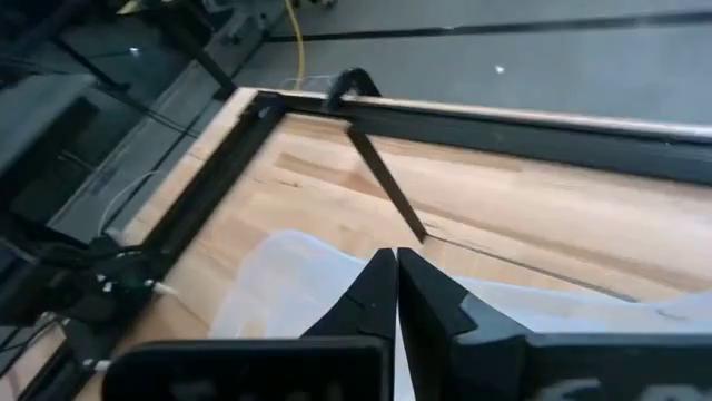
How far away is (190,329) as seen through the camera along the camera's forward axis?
1.377 ft

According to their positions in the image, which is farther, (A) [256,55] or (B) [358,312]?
(A) [256,55]

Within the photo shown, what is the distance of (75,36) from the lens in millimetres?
2565

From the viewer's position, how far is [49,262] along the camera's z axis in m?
0.394

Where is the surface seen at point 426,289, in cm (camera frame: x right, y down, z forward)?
(1.3, 1.9, 7.7)

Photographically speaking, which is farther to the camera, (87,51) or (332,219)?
(87,51)

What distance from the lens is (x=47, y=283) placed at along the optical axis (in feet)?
1.293

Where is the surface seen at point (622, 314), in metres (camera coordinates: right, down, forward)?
(0.157, 0.068, 0.216)

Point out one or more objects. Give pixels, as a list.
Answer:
- clear basket (284, 283)

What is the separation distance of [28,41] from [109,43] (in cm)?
47.3

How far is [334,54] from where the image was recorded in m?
2.499

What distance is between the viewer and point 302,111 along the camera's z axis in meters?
0.558

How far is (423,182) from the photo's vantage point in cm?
38.5

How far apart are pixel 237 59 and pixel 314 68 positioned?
94.5 centimetres

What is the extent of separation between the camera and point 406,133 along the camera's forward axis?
435mm

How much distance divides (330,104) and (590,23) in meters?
1.678

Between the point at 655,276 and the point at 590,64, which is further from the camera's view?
the point at 590,64
